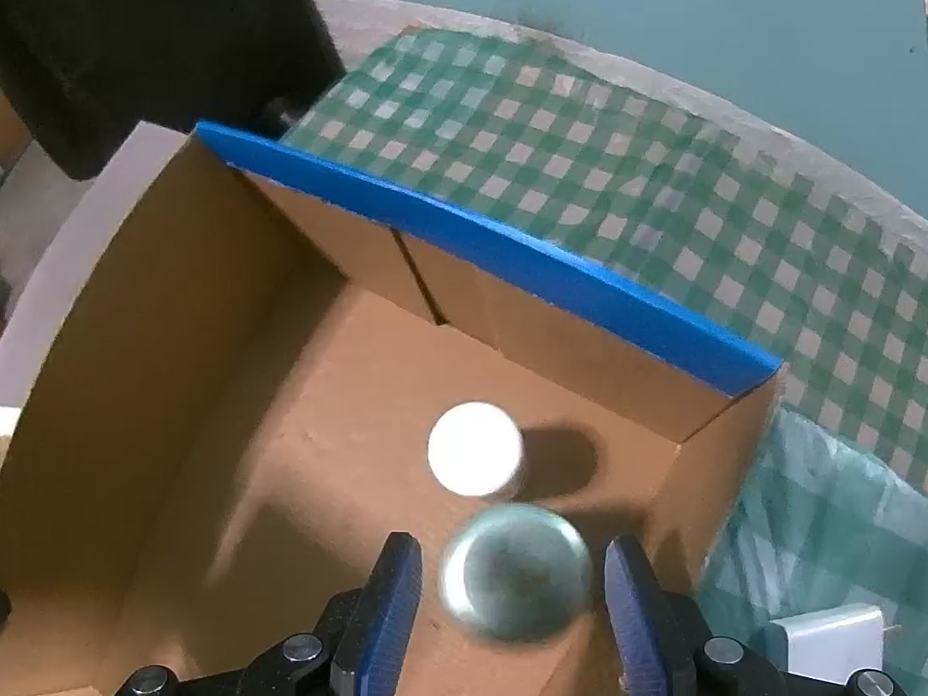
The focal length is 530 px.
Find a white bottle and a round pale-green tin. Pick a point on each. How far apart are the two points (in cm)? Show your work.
White bottle: at (473, 450), depth ≈ 17.3 cm
Round pale-green tin: at (517, 582), depth ≈ 15.5 cm
Difference in the image plane ≈ 4.2 cm
Depth difference = 17.3 - 15.5 = 1.8 cm
Total distance = √(difference in the image plane² + depth difference²) = √(4.2² + 1.8²) = 4.6 cm
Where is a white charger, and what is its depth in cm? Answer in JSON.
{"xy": [833, 647], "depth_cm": 17.3}
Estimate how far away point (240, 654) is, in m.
0.217
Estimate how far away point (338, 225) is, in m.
0.184
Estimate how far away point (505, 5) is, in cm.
62.9
